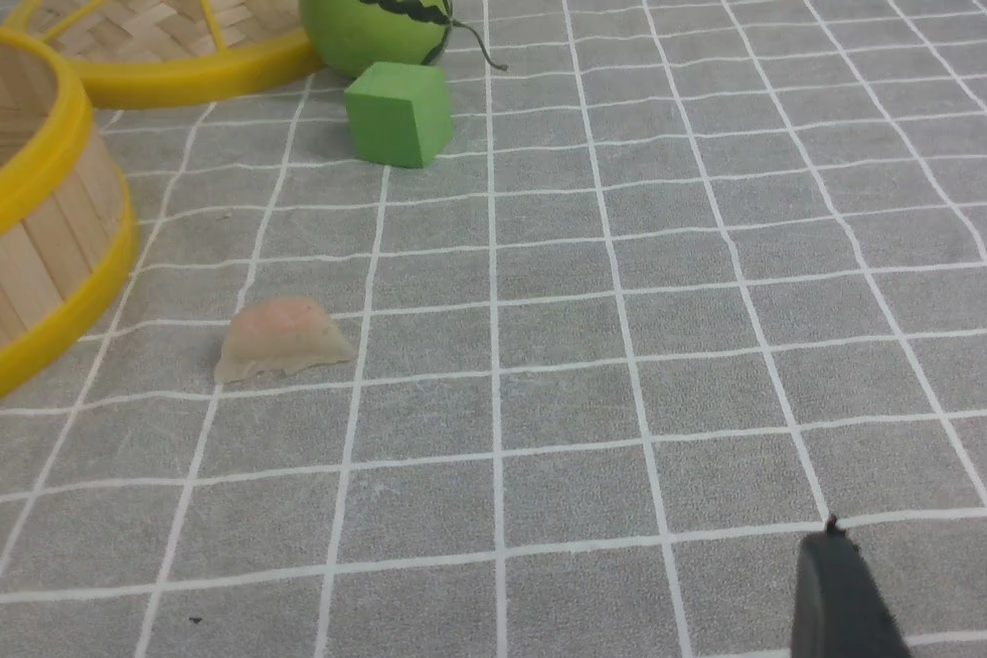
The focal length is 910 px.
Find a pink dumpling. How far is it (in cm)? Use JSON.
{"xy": [282, 340], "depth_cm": 33.1}
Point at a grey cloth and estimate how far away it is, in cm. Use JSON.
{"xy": [674, 303], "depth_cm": 34.0}
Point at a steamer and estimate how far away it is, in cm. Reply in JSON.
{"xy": [11, 263], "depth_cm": 30.6}
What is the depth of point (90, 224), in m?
0.339
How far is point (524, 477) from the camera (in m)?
0.281
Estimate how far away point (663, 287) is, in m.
0.346
